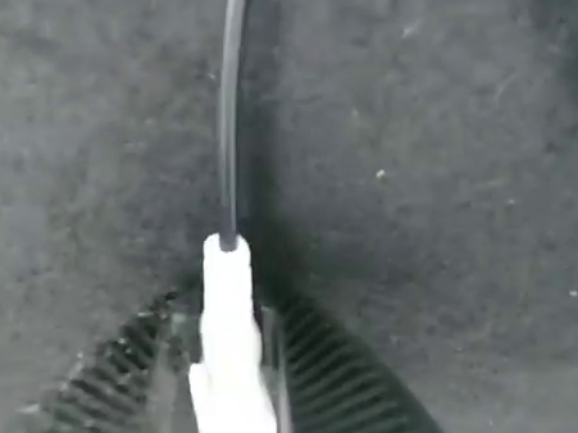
the small white two-prong plug at (231, 358) depth (from camera): 4.5 in
distance camera to point (355, 374): 4.0 in
depth of point (183, 334): 4.4 in
